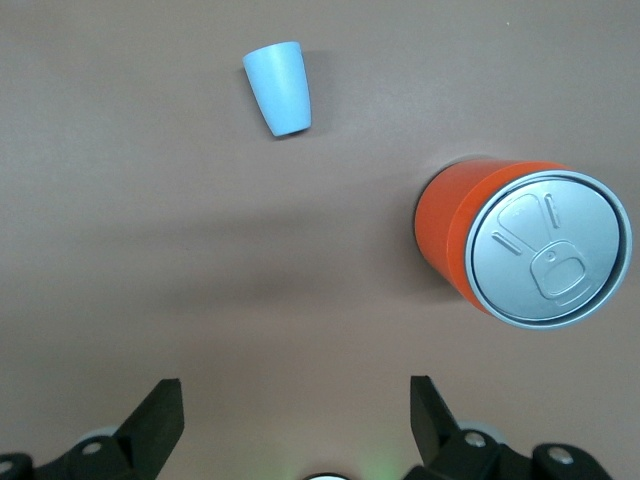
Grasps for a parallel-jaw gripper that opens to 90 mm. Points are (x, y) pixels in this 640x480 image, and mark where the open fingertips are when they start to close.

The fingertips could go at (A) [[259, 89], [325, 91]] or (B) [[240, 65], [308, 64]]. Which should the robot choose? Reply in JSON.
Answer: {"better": "B", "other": "slips"}

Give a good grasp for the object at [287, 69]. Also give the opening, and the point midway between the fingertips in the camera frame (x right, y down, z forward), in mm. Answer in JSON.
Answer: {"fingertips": [[245, 87], [312, 91]], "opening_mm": 90, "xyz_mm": [-59, -204, 518]}

